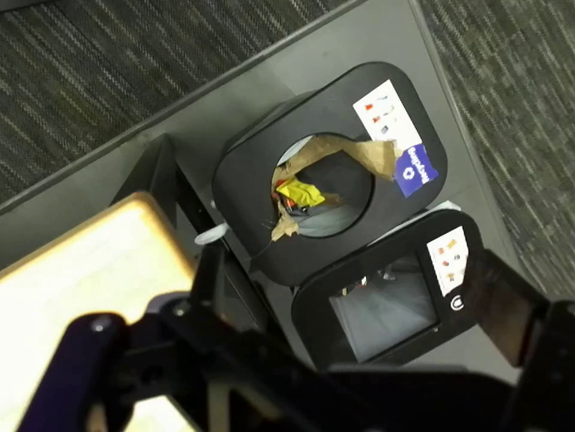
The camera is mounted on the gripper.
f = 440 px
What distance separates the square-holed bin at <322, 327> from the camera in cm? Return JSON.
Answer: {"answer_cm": 87.0}
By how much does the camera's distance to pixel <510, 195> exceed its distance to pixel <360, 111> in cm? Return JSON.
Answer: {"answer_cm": 81.9}
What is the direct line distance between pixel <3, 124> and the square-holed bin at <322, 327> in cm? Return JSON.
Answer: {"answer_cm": 98.4}
